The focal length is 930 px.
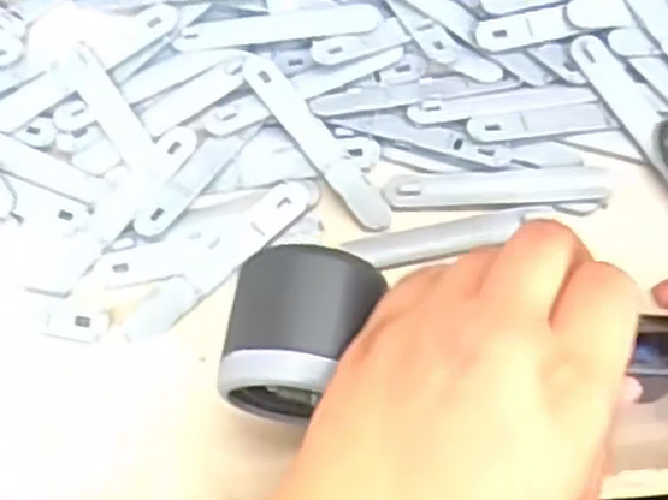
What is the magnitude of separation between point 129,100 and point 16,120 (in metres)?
0.051

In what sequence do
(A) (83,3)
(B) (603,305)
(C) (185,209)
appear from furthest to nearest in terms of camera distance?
(A) (83,3)
(C) (185,209)
(B) (603,305)

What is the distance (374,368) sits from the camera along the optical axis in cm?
28.4

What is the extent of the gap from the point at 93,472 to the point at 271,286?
9.8 centimetres

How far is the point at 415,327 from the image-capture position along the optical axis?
0.936 ft

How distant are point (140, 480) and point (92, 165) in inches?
5.47

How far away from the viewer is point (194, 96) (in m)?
0.409

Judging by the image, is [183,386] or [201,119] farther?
[201,119]

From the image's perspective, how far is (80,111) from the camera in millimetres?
407

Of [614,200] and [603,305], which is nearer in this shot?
[603,305]

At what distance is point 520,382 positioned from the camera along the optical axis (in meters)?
0.257

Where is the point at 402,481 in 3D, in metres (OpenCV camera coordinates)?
(0.019, 0.064, 0.256)

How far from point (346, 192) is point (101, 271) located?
0.349 ft

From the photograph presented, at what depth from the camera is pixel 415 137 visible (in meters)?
0.401

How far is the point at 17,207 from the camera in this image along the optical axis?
393 millimetres

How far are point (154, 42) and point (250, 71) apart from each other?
0.158 ft

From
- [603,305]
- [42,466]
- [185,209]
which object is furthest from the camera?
[185,209]

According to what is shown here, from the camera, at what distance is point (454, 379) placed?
26.2cm

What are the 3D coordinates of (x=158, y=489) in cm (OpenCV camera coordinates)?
(-6.5, 8.9, 34.4)

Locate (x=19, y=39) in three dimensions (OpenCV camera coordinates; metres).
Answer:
(-0.144, -0.097, 0.425)

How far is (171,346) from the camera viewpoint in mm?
370

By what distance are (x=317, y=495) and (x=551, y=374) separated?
75 millimetres
